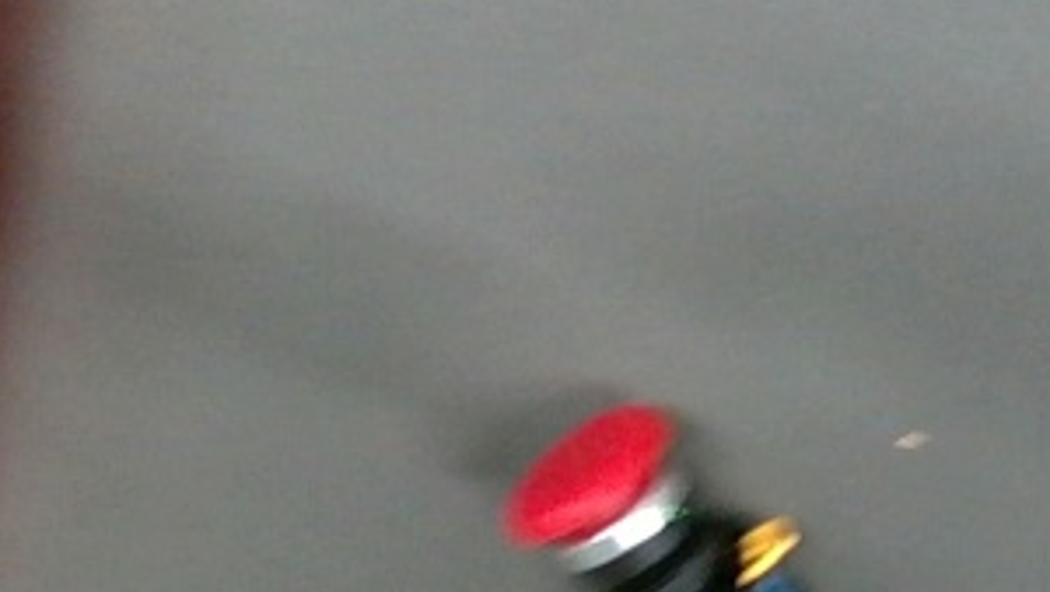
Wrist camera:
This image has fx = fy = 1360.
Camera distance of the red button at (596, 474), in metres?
It's roughly 0.280 metres from the lens.

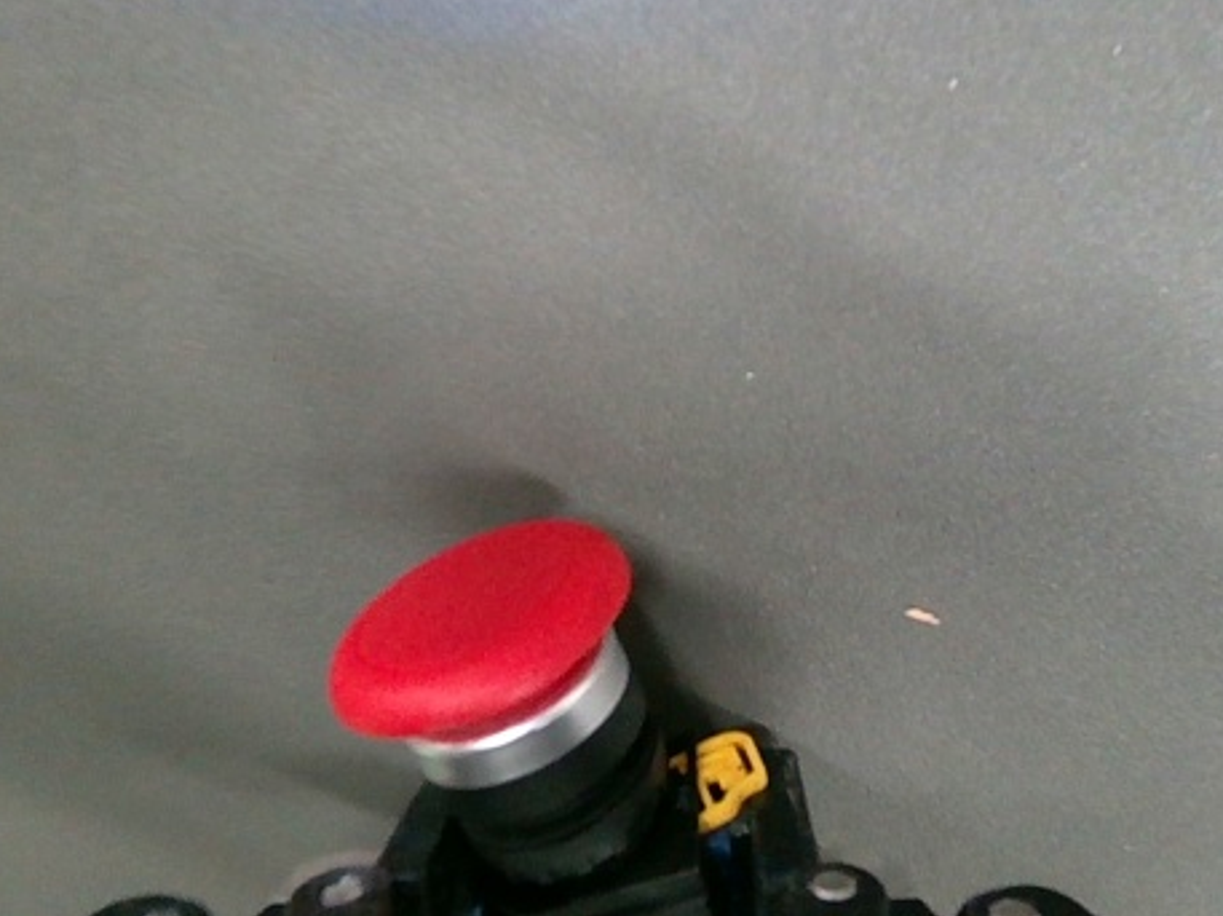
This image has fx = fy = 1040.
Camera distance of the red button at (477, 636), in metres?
It's roughly 0.118 metres from the lens.

